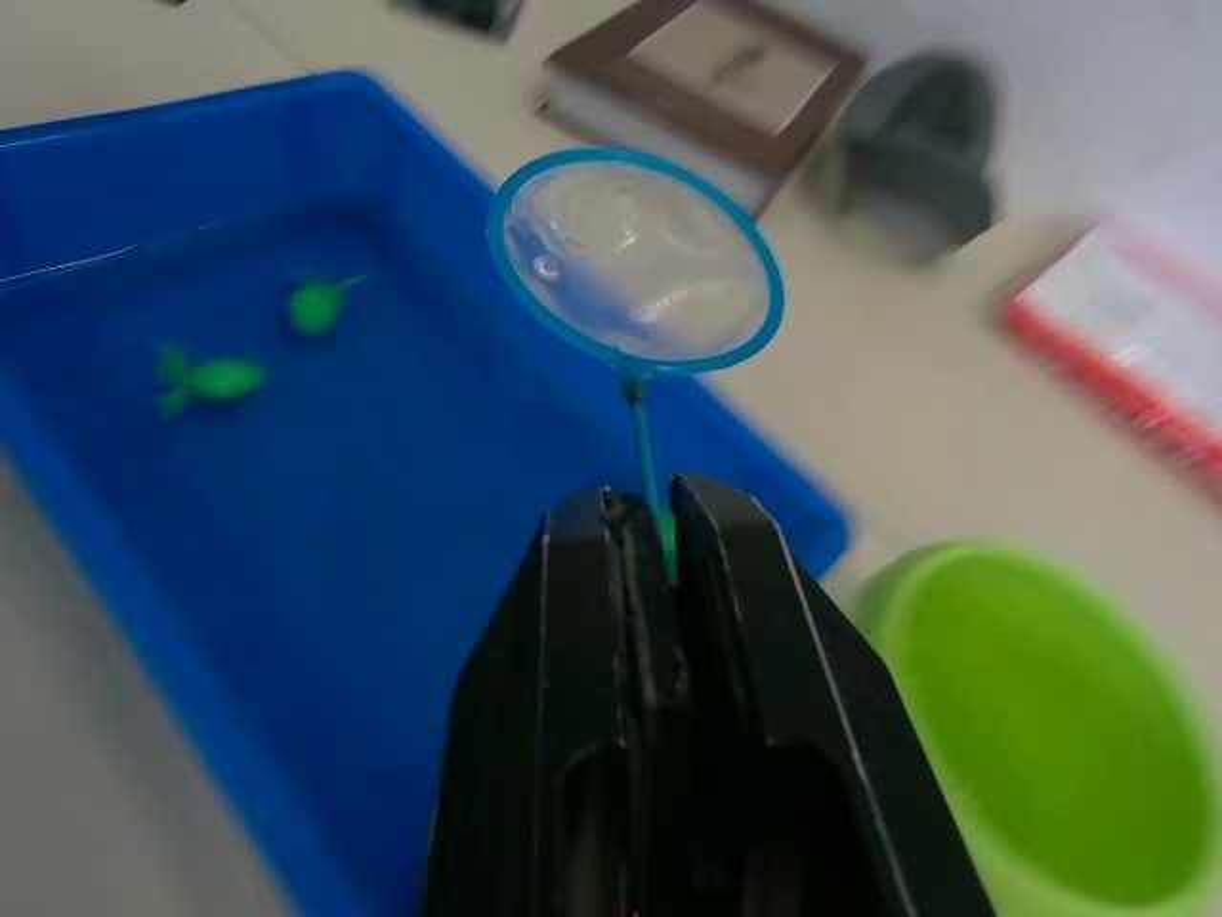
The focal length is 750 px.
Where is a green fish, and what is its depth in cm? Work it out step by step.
Location: (218, 381)
Edge pixels: (163, 382), (262, 382)
Size in pixels = 262 - 163 = 99 px
Physical size ≈ 3.3 cm
Depth = focal length * physical size / size in pixels = 750 * 3.3 / 99 = 25.0 cm
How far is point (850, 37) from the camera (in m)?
0.594
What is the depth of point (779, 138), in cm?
46.8
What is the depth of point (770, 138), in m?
0.464
